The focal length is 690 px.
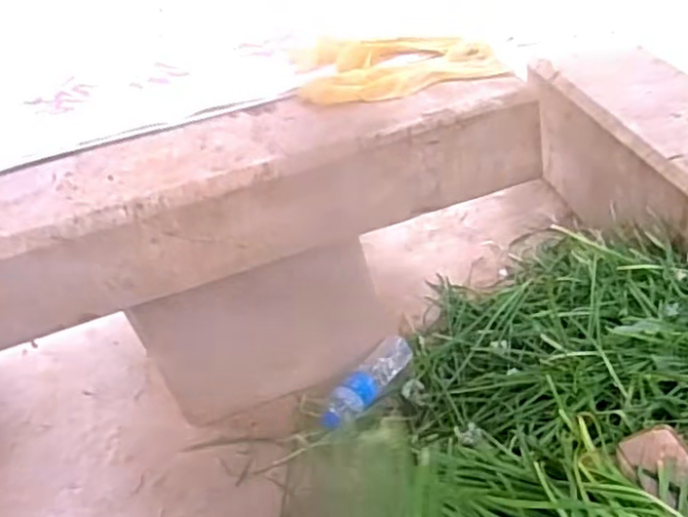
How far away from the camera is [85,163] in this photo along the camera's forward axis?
980 millimetres

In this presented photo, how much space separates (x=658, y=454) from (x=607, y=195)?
0.971 meters

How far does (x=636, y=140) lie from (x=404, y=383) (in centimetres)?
64.9

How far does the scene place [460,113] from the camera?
0.909 m

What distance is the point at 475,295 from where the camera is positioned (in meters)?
1.463

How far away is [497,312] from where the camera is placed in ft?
4.405

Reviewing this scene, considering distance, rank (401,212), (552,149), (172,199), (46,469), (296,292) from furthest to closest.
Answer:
1. (552,149)
2. (46,469)
3. (296,292)
4. (401,212)
5. (172,199)

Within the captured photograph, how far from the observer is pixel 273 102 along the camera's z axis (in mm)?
1052

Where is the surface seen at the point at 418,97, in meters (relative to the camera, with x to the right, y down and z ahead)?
(0.104, -0.203, 0.946)

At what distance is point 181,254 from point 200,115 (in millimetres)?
242

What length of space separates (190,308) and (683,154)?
37.02 inches

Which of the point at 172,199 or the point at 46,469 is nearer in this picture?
the point at 172,199

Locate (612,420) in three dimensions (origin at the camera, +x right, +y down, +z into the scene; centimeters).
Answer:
(39.3, 23.3, 93.9)

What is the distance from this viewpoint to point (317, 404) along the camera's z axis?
1.321 m

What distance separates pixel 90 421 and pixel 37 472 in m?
0.138

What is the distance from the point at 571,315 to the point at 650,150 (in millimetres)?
372

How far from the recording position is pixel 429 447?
3.638ft

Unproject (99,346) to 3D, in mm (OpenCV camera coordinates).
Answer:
(-543, 214, 1696)

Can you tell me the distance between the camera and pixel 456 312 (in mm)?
1421

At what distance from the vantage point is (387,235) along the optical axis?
1.791 meters

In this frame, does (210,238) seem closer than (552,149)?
Yes

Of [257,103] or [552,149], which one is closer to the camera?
[257,103]

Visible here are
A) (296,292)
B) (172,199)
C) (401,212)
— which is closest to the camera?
(172,199)
